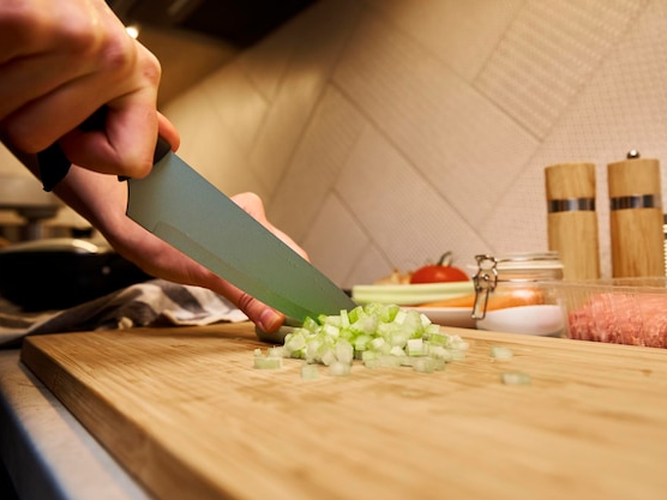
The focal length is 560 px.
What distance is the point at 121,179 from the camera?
1.98ft

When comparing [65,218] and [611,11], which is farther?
[65,218]

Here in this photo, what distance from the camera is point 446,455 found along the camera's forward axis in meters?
0.31

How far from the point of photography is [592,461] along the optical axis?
0.29 metres

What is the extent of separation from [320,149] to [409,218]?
521 mm

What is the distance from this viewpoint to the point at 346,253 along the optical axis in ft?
5.91

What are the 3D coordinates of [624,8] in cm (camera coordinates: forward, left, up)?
(108, -56, 46)

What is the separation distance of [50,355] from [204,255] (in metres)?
0.21

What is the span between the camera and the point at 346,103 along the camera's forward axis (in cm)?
182

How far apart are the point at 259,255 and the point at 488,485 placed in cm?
46

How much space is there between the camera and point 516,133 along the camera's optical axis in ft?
4.17

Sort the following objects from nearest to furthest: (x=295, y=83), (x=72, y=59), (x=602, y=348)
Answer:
(x=72, y=59) → (x=602, y=348) → (x=295, y=83)

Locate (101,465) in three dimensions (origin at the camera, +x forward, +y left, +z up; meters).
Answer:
(0.39, 0.16, -0.15)

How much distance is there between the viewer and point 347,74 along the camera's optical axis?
5.93 ft

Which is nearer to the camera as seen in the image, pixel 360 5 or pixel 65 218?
pixel 360 5

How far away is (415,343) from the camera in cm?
58

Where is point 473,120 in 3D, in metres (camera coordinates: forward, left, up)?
(1.38, -0.34, 0.32)

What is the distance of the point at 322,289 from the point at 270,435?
398 millimetres

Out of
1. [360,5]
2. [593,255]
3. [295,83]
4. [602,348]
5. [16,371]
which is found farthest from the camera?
[295,83]

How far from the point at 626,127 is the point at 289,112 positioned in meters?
1.28

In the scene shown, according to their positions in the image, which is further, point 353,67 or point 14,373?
point 353,67

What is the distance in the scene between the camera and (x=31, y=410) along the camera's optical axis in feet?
1.78

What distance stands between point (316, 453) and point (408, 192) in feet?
4.22
